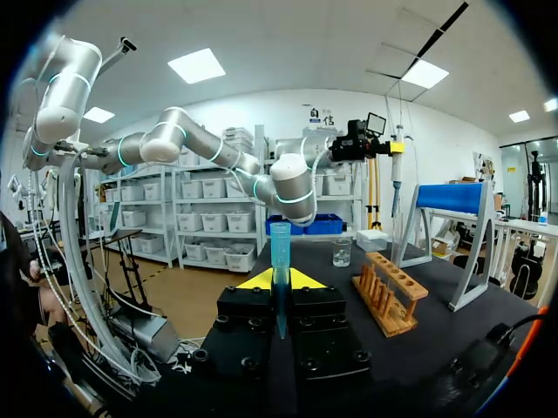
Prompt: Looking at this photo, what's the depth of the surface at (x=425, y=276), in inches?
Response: It's roughly 15.2 in from the lens.

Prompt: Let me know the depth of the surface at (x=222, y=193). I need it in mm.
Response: Around 2162 mm.

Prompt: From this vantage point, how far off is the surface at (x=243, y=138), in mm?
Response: The depth is 2096 mm.

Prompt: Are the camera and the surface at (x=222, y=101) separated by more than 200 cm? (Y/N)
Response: Y

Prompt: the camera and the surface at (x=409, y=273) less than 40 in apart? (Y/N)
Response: Y

